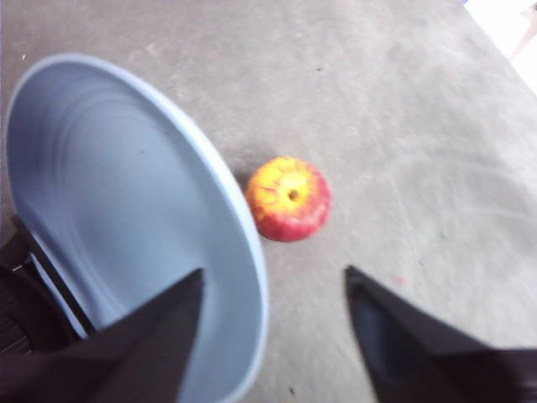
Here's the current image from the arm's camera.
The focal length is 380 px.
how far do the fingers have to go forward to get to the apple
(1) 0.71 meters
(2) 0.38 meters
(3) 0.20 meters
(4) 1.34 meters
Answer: (3) 0.20 meters
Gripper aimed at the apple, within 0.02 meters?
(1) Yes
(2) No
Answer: (2) No
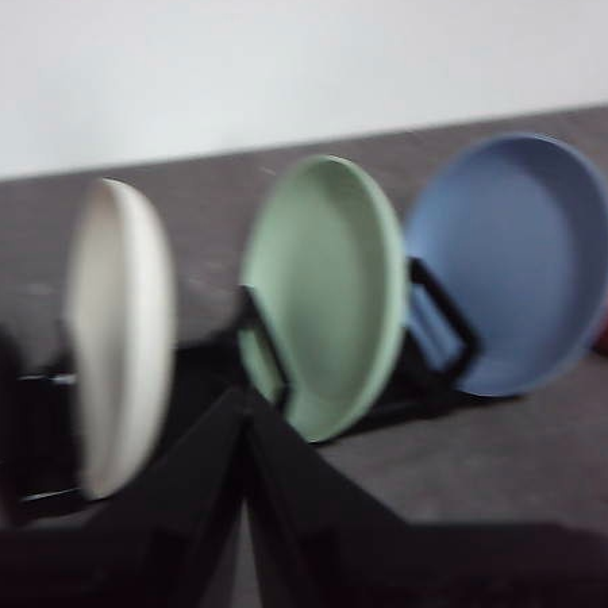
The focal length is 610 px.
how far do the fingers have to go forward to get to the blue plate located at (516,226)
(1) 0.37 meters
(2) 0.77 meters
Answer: (1) 0.37 meters
